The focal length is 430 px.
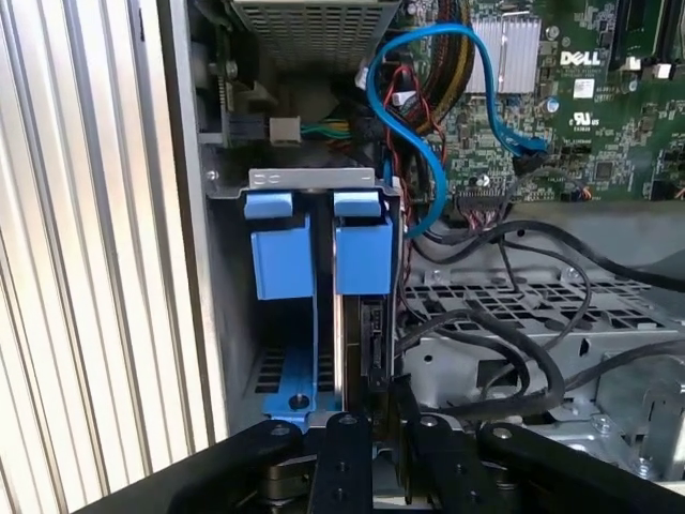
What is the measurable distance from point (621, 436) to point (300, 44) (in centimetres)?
25.3

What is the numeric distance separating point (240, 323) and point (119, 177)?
166 mm

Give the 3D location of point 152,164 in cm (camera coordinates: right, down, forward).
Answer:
(-13.3, -6.9, 29.6)

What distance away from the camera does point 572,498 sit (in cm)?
8.1

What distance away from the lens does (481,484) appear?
7.7 centimetres

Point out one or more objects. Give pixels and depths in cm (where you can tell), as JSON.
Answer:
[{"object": "disk", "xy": [353, 343], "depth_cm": 17.3}, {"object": "circuit board", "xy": [599, 129], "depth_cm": 28.5}, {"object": "blue cable", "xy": [431, 160]}]

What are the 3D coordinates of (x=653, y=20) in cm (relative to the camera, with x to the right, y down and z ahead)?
(18.0, -13.9, 24.2)

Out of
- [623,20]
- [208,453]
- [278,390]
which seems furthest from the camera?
[623,20]

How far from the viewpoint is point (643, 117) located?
28.4cm

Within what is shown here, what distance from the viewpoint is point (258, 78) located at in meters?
0.174

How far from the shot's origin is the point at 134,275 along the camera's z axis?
31.4 cm

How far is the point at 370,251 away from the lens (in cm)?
15.7

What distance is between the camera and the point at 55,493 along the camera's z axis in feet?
1.169

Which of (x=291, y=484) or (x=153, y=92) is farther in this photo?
(x=153, y=92)

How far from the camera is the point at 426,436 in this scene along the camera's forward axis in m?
0.100

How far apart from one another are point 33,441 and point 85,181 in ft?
0.729

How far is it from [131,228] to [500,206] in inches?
10.32
